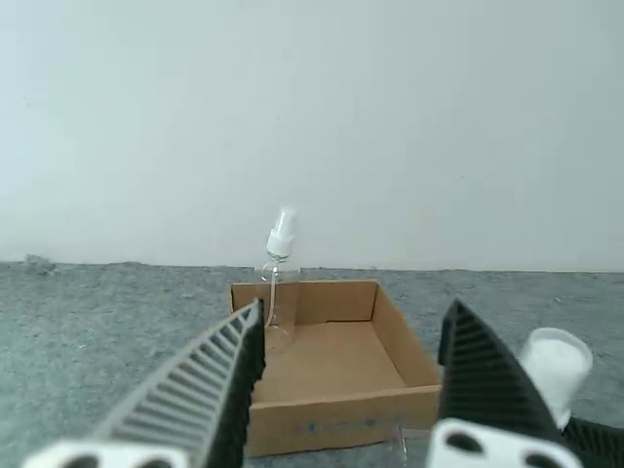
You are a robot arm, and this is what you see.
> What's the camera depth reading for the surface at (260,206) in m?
approx. 0.60 m
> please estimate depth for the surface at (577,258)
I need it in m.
approx. 0.70 m
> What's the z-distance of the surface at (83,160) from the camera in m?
approx. 0.54 m
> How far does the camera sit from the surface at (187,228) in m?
approx. 0.61 m
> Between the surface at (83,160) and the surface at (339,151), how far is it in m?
approx. 0.32 m
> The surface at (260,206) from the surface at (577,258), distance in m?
approx. 0.51 m
